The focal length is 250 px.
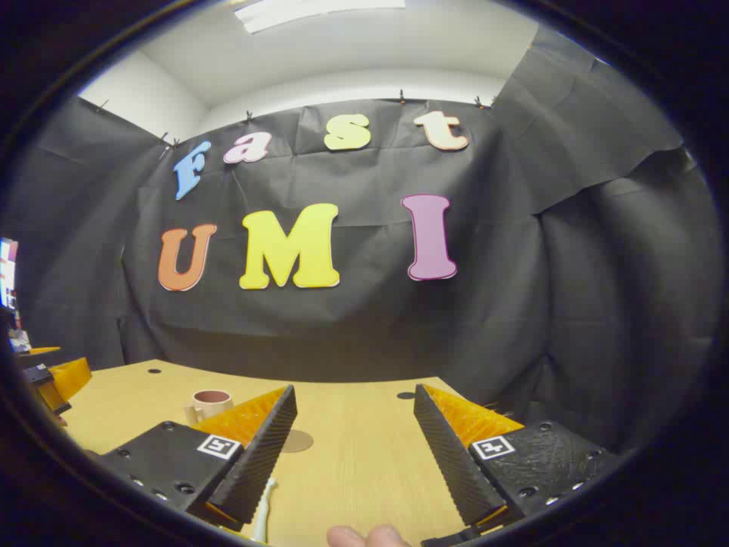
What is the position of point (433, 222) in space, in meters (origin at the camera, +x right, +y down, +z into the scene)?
(0.215, -0.180, 0.728)

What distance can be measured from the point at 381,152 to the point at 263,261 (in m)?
0.64

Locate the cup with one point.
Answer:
[209, 404]

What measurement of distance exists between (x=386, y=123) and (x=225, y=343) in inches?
46.20

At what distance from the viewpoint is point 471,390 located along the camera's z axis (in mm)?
665

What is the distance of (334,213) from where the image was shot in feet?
2.58

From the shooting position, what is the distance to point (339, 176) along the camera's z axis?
0.83 metres

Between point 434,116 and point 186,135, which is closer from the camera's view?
point 434,116

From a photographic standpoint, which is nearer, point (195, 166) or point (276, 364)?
point (276, 364)

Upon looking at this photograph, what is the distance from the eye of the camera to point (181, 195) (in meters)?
0.88

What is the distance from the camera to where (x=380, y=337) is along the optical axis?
71.4 centimetres

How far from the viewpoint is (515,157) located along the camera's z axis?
2.541ft

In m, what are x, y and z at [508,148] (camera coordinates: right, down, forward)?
(0.624, -0.619, 0.788)

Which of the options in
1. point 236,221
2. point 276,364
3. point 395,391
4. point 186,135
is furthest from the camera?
point 186,135

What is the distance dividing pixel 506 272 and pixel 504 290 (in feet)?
0.22

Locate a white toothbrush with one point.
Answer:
(263,507)

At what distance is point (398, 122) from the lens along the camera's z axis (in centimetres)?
87.1

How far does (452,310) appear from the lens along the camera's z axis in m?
0.71

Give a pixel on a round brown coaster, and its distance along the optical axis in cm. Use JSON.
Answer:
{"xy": [298, 441], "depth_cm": 34.6}

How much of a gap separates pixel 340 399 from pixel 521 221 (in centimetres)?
87.7
